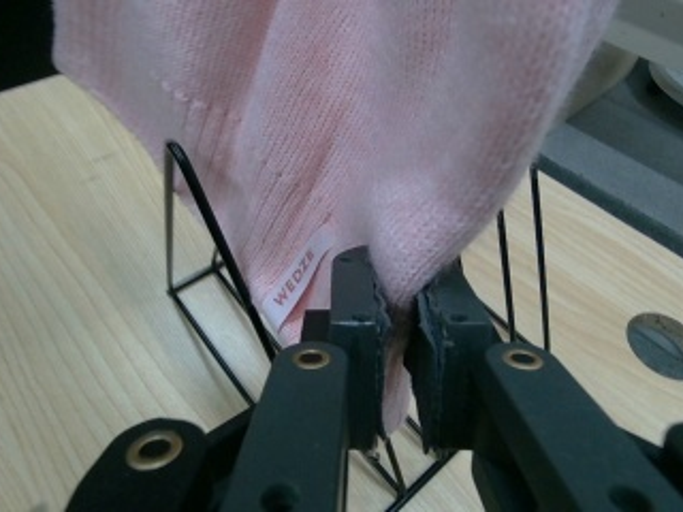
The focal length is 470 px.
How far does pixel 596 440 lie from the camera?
0.05 meters

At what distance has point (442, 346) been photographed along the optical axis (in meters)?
0.07

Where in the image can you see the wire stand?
[208, 246]

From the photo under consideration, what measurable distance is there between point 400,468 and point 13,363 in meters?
0.23

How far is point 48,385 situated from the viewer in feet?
0.88

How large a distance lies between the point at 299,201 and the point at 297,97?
32 mm

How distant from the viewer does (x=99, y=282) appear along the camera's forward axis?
0.31 metres

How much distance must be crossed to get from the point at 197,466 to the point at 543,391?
0.04 meters

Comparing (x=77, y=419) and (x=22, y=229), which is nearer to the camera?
(x=77, y=419)

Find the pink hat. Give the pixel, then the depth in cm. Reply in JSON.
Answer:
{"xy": [348, 118], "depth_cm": 12.0}

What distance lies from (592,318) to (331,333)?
0.29 metres

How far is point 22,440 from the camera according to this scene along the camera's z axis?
248 millimetres

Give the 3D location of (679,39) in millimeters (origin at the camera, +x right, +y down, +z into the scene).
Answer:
(771, -494, 1031)

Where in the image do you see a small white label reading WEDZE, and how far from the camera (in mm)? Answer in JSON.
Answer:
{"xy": [295, 280], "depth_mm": 153}

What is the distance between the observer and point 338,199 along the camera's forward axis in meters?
0.13

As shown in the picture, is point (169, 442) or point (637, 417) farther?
point (637, 417)

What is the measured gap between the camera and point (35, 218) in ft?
1.14

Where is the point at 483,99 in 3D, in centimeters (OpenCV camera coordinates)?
(2.3, -2.5, 7.3)

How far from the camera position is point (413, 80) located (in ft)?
0.30

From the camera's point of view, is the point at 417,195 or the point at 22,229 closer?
the point at 417,195
